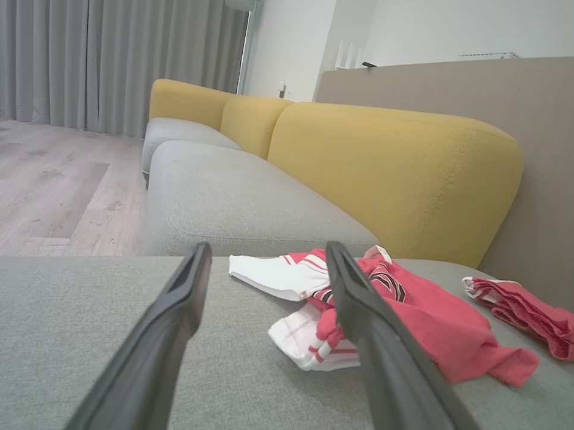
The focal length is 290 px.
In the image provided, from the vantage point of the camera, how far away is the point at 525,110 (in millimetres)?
850

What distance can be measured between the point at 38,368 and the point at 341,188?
936 mm

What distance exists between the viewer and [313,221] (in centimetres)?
70.9

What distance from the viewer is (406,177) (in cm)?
79.1

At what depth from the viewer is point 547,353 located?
36.3cm

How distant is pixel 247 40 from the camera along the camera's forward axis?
3.187 meters

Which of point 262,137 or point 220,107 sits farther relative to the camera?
point 220,107

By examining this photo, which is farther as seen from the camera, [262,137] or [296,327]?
[262,137]

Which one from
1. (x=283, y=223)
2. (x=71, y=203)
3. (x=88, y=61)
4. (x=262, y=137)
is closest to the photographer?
(x=283, y=223)

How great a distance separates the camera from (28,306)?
0.752 feet

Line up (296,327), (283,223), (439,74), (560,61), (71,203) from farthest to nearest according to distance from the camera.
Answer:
(71,203)
(439,74)
(560,61)
(283,223)
(296,327)

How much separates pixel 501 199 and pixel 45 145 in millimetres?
2702

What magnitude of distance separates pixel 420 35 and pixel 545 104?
90.0 cm

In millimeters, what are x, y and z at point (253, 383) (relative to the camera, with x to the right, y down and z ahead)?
(-25, 128, 212)

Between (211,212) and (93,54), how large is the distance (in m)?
3.159

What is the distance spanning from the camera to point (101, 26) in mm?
2685

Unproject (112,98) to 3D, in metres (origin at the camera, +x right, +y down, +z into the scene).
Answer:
(-1.812, -1.218, 2.924)

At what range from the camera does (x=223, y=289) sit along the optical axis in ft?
1.044

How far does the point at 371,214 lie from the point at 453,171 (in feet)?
0.795

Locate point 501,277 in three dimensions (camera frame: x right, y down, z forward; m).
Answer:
(0.604, 0.177, 0.839)

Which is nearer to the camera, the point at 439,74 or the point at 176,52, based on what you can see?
the point at 439,74

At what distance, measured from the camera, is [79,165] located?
178.2 cm

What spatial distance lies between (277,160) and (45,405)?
1430mm
